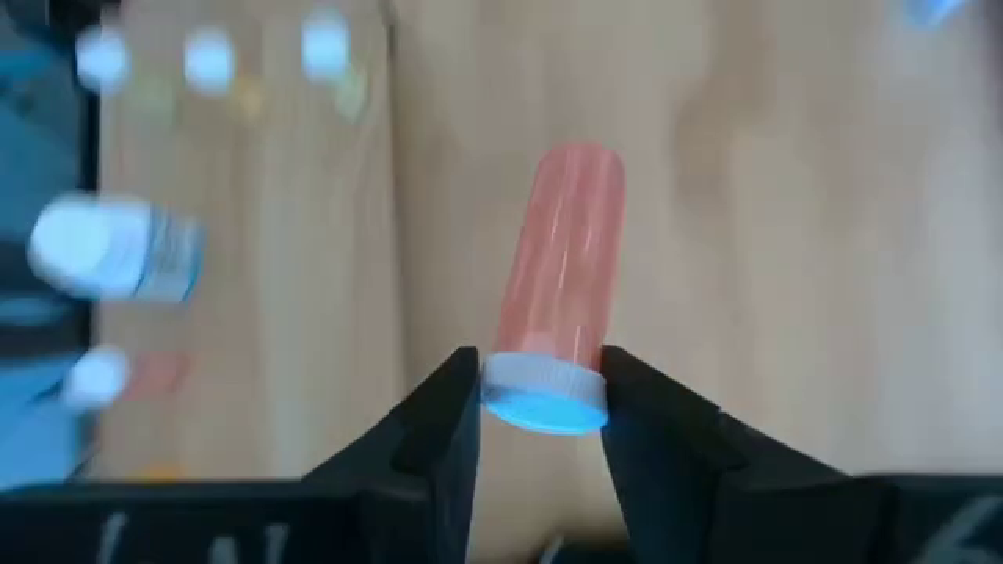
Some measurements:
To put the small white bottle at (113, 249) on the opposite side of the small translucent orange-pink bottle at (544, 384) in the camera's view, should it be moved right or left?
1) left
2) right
2
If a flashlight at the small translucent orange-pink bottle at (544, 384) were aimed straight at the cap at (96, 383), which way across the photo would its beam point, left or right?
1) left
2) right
1
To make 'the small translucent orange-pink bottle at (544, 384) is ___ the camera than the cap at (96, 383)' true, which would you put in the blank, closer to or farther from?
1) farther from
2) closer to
2
